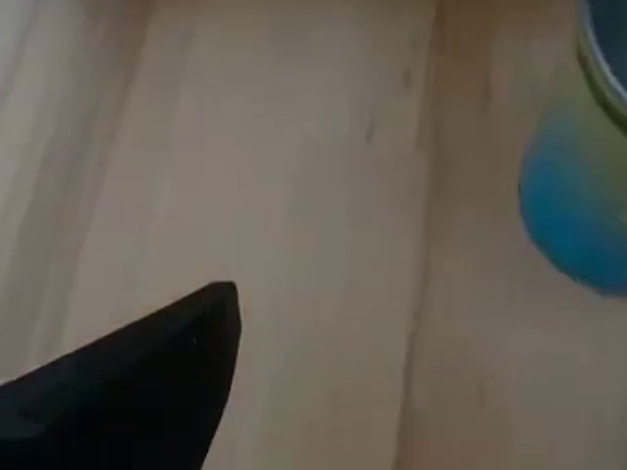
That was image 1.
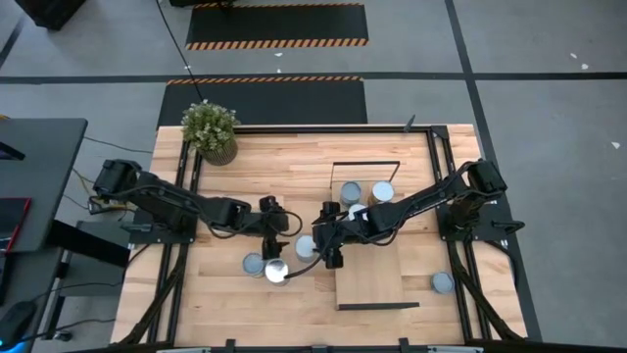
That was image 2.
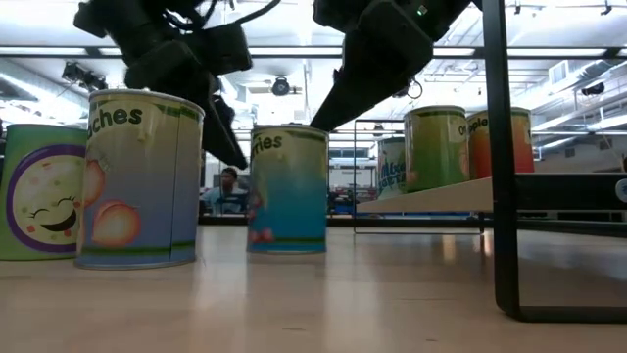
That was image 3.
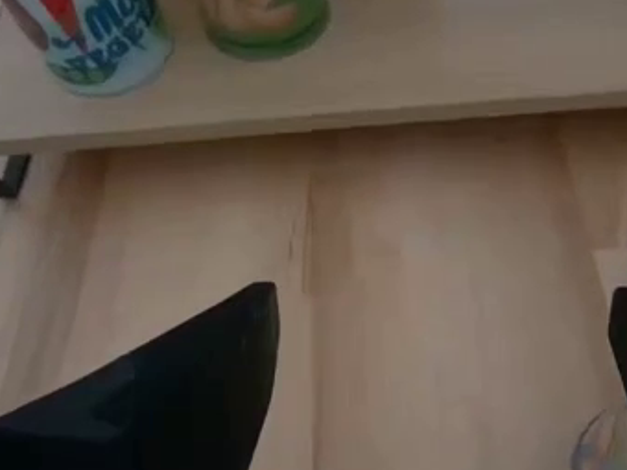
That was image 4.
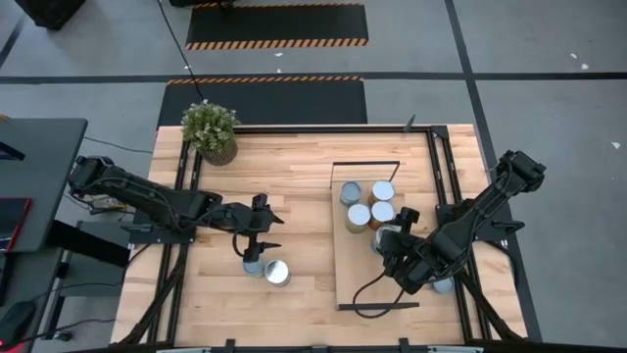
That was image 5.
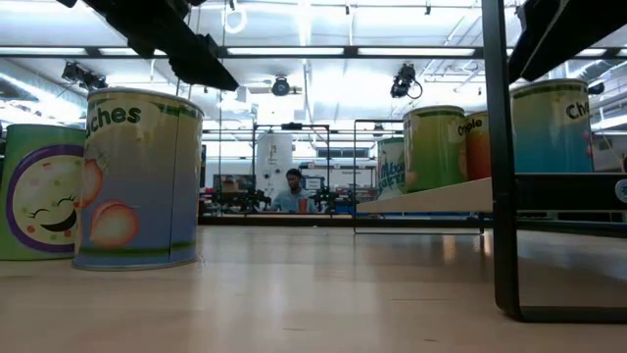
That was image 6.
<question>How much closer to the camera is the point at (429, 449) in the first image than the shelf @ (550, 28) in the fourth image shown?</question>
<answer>12.3 centimetres.</answer>
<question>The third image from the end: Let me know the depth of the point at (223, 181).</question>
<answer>~33.2 centimetres.</answer>
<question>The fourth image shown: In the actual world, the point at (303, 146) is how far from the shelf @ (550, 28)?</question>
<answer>~14.9 centimetres.</answer>
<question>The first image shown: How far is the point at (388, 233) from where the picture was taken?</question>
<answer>~19.6 centimetres.</answer>
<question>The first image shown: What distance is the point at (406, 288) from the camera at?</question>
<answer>~19.0 centimetres.</answer>
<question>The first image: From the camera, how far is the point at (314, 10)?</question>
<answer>~22.6 centimetres.</answer>
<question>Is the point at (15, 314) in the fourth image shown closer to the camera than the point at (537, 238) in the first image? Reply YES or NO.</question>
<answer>NO.</answer>
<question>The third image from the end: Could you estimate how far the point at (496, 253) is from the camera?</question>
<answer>~28.8 centimetres.</answer>
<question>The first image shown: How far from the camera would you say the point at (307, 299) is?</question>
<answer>~19.6 centimetres.</answer>
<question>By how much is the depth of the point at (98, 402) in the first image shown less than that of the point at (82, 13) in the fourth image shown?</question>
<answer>20.2 centimetres.</answer>
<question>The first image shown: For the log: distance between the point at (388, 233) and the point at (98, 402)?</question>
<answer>~13.8 centimetres.</answer>
